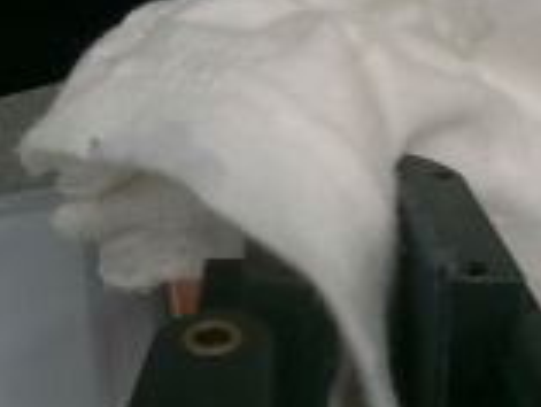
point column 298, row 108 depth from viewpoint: 95 millimeters.
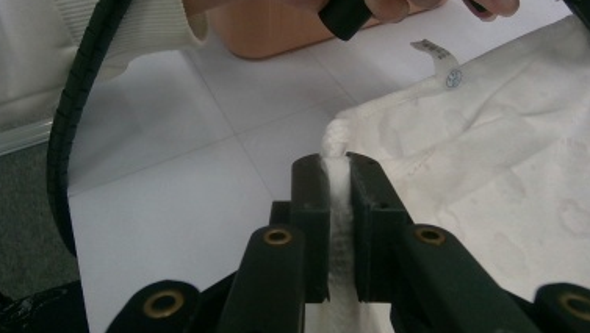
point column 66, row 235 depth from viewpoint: 201 millimeters.
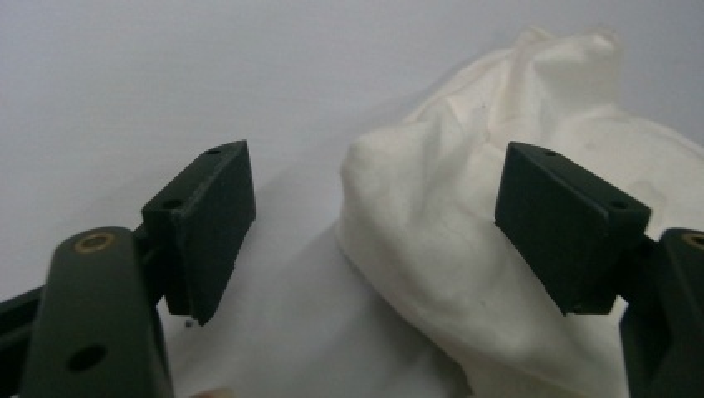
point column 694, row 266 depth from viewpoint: 63 millimeters.
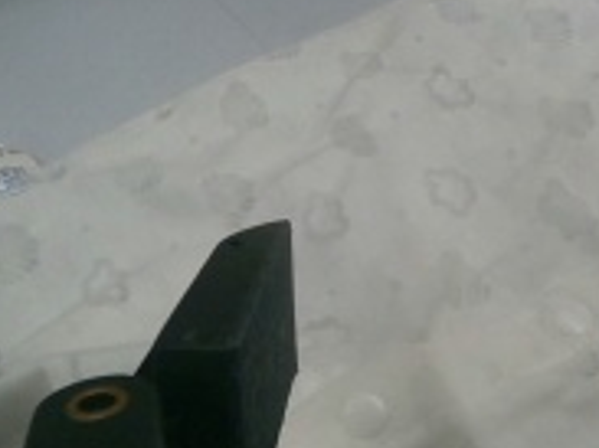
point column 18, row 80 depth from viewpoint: 275 millimeters.
